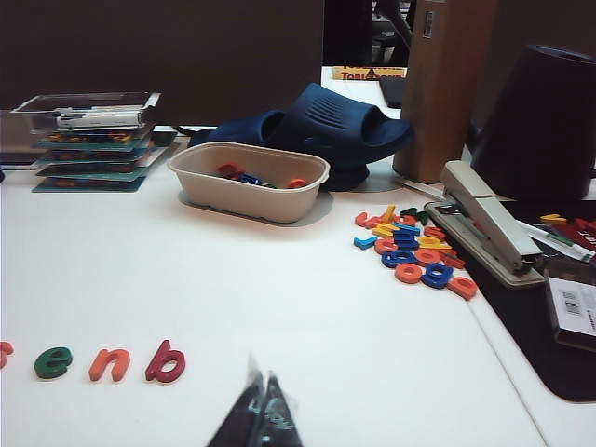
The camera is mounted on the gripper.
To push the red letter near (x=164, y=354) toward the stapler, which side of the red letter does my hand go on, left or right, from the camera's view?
Left.

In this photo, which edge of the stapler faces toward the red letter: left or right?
Left.

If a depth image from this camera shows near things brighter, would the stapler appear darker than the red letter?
Yes.

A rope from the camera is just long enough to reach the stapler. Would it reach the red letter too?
Yes.

